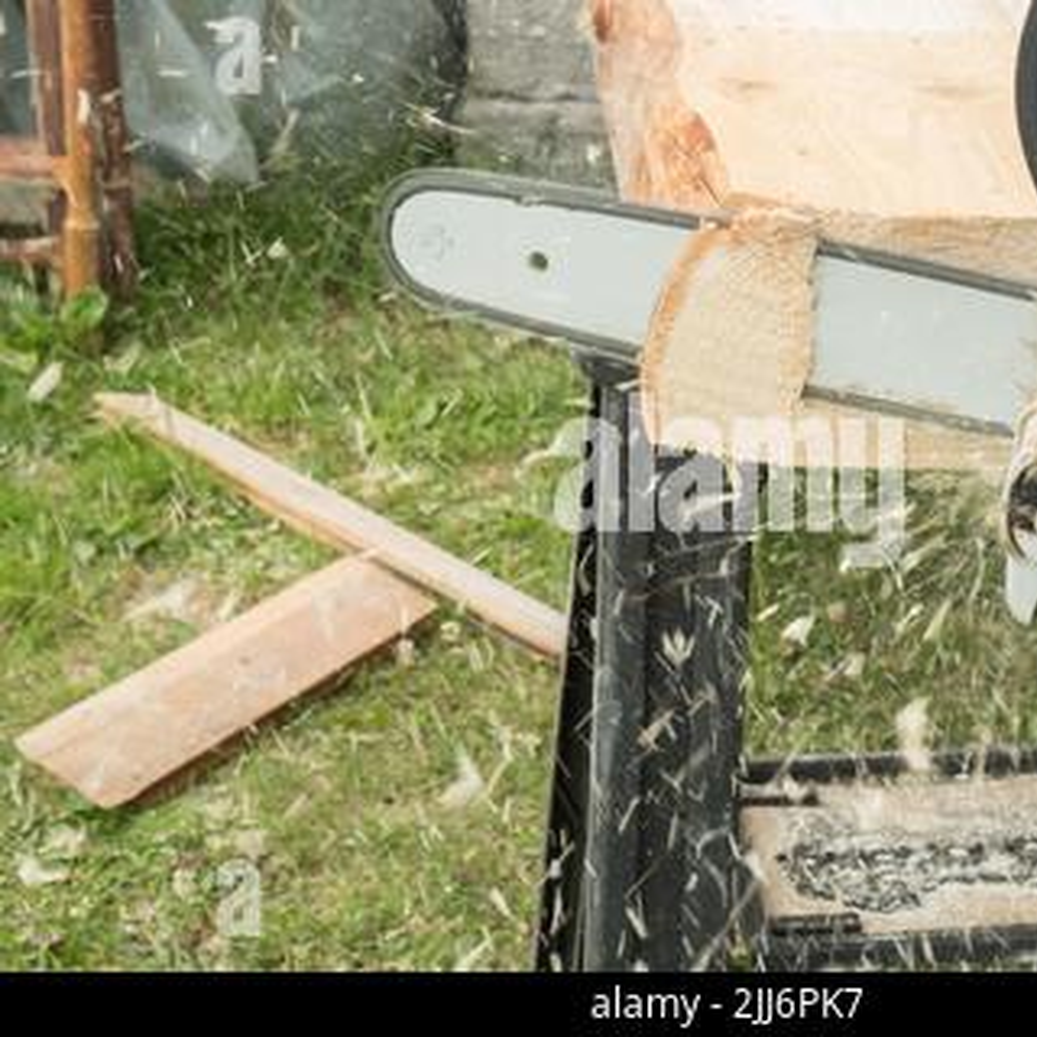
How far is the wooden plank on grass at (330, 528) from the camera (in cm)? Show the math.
Edges: (96, 392), (566, 643)
Real size ≈ 41.3 cm
Size in the image = √((566 - 96)² + (643 - 392)²) = 533 px
Focal length ≈ 3500 px
Depth = focal length × real size / size in the image = 3500 × 41.3 / 533 = 271.2 cm
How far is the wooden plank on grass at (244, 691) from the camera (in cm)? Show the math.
Edges: (55, 778), (407, 583)
Real size ≈ 28.5 cm
Size in the image = √((407 - 55)² + (778 - 583)²) = 402 px
Depth = focal length × real size / size in the image = 3500 × 28.5 / 402 = 248.1 cm
